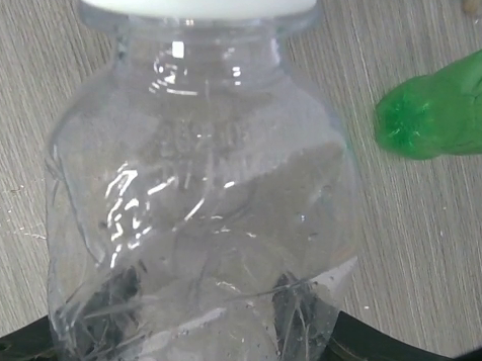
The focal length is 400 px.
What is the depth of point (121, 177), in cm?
30.1
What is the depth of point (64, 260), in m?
0.291
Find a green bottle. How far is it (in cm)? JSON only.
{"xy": [471, 108], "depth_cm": 21.7}
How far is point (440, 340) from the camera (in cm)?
35.0
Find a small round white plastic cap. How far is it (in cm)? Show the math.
Pixel: (183, 2)
Edge pixels: (86, 3), (315, 3)
Apparent span = 315 - 86 = 229 px
Actual span ≈ 16.8 cm
Depth = focal length · actual span / apparent span = 400 · 16.8 / 229 = 29.3 cm
